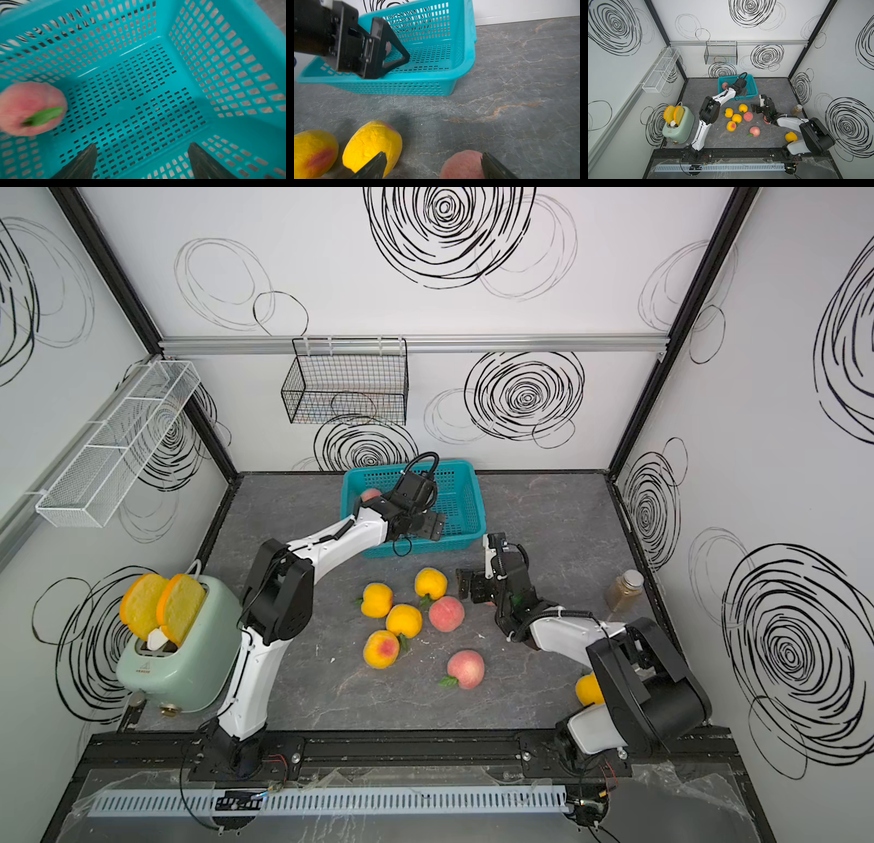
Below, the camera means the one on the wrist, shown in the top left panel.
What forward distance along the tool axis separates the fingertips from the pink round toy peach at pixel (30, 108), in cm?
4.7
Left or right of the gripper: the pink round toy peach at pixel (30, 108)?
left
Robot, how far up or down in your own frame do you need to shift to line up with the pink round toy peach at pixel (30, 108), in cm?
up 0.8
